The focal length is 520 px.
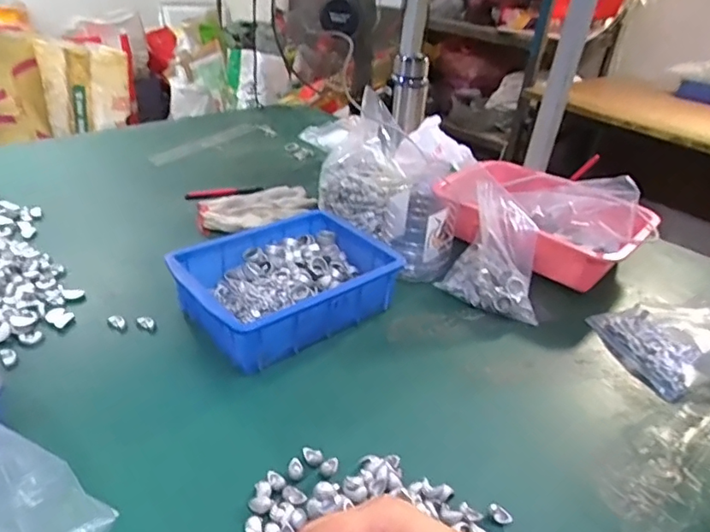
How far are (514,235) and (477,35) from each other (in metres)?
1.423

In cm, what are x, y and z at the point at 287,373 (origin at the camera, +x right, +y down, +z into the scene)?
(-7.3, 11.6, 56.7)

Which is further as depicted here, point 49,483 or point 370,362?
point 370,362

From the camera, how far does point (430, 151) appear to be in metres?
0.883

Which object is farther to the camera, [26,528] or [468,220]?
[468,220]

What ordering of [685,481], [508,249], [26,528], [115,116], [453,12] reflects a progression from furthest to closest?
[115,116], [453,12], [508,249], [685,481], [26,528]

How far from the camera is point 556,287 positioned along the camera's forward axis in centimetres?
73.7

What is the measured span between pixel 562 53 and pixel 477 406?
53.6cm

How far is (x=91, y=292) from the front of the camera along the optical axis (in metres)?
0.650

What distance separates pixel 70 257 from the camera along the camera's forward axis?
2.329ft

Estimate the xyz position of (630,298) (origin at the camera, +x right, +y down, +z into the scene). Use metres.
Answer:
(0.384, 0.046, 0.733)

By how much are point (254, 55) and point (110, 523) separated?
84.28 inches

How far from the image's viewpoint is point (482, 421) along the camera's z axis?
526 millimetres

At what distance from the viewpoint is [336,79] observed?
6.870 ft

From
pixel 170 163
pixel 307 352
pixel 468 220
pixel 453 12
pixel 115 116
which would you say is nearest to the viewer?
pixel 307 352

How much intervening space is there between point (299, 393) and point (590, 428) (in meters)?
0.298

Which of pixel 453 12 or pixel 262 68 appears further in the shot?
pixel 262 68

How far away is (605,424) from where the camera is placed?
21.28 inches

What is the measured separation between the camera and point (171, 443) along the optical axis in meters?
0.475

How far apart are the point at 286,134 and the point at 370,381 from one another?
74.8cm

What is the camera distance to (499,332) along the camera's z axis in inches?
25.67

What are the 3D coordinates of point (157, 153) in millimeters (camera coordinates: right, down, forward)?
(-384, -219, 1021)

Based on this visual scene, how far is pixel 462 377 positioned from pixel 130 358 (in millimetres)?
359
